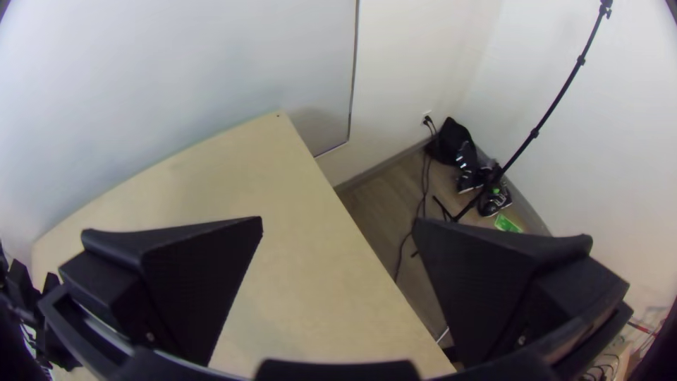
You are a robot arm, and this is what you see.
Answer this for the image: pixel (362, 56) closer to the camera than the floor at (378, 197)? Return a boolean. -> True
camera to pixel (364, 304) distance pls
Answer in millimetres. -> 356 mm
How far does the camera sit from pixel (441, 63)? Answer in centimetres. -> 100 cm
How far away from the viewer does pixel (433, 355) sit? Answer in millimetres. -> 293 mm
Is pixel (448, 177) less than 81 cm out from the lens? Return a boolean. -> False
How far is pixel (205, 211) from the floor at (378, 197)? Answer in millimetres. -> 1137 mm
